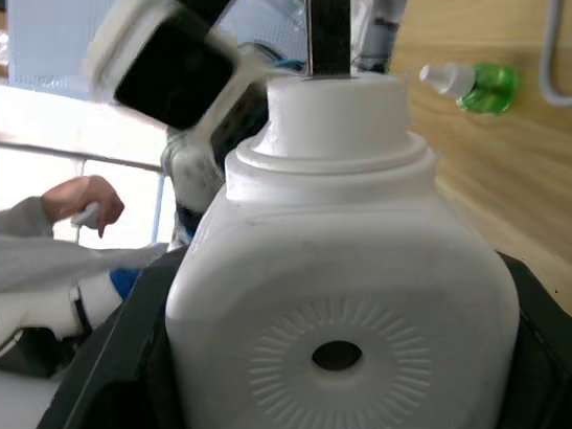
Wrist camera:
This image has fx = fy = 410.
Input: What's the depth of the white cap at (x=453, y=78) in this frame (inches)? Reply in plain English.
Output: The white cap at (x=453, y=78) lies at roughly 13.5in from the camera.
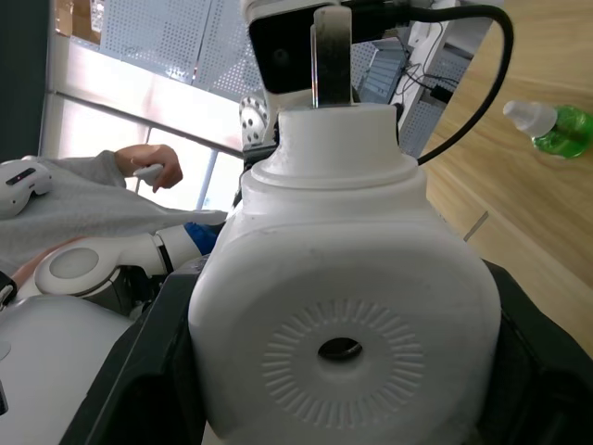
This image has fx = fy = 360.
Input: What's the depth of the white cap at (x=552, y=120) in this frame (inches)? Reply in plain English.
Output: The white cap at (x=552, y=120) lies at roughly 12.6in from the camera.
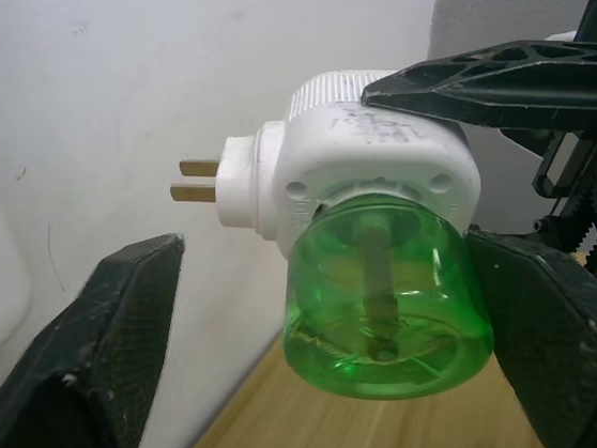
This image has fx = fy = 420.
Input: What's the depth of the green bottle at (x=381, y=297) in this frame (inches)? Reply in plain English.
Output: The green bottle at (x=381, y=297) lies at roughly 3.1in from the camera.
